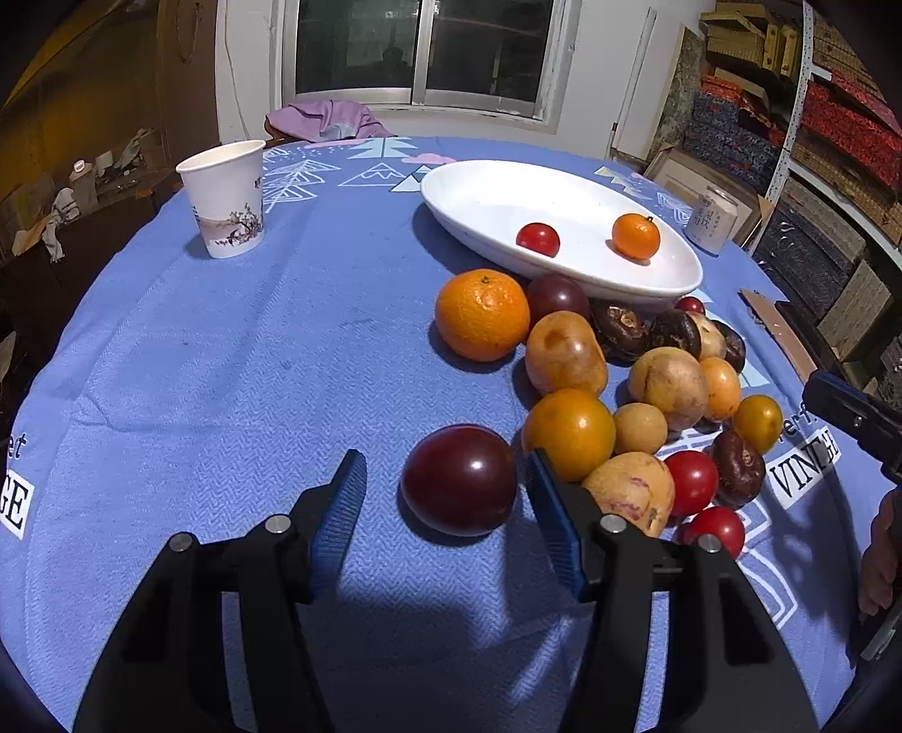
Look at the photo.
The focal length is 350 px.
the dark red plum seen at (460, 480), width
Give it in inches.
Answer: Close to 1.4 inches.
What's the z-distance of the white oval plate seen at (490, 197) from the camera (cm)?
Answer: I'd estimate 31.6 centimetres.
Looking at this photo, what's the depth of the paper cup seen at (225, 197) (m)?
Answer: Approximately 0.189 metres.
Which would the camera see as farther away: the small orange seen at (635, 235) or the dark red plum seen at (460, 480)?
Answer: The small orange is more distant.
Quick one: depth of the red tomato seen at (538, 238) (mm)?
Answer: Looks like 214 millimetres.
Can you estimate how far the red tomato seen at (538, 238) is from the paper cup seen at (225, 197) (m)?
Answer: The distance is about 0.224 metres.
